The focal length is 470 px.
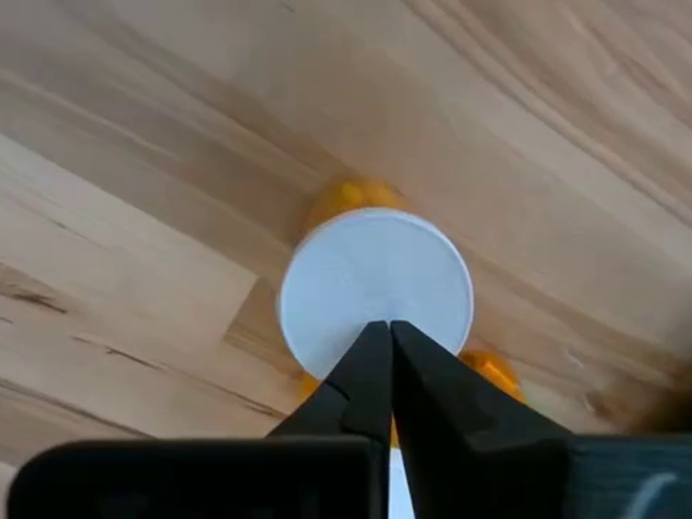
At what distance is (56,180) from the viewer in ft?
0.526

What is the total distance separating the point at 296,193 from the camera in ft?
0.541

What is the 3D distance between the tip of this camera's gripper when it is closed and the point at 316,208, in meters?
0.072

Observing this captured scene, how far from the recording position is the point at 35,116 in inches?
6.02

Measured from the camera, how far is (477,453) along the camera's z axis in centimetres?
5.4

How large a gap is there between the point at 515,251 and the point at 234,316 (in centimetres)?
10.9

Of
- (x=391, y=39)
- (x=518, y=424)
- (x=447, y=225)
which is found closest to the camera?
(x=518, y=424)

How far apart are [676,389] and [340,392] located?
199 mm

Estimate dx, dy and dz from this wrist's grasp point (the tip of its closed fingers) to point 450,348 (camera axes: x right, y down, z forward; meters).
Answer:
(0.013, 0.003, 0.005)

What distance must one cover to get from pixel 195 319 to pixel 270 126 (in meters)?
0.078

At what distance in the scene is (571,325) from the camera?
188mm

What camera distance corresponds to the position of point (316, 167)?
16.2cm

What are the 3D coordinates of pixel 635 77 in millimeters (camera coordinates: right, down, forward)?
(97, -61, 155)

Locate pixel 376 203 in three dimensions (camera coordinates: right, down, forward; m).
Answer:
(0.011, -0.019, 0.161)

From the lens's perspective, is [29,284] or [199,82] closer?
[199,82]

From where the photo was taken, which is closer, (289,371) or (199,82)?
(199,82)

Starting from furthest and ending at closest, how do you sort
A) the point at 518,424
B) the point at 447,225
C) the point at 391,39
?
the point at 447,225, the point at 391,39, the point at 518,424

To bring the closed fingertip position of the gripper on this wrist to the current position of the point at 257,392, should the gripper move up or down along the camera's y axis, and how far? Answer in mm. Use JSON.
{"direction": "down", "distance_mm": 36}

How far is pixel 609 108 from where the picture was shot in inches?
6.24

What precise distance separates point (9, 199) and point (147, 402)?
9.2 centimetres

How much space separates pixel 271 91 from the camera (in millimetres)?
153

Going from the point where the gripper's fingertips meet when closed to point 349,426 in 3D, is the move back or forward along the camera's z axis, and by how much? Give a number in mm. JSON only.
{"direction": "back", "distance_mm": 48}

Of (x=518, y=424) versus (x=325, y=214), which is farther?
(x=325, y=214)

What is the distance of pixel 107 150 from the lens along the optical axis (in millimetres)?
157

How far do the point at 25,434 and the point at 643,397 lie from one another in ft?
0.865

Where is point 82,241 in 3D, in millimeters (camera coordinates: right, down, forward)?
(-94, -6, 168)
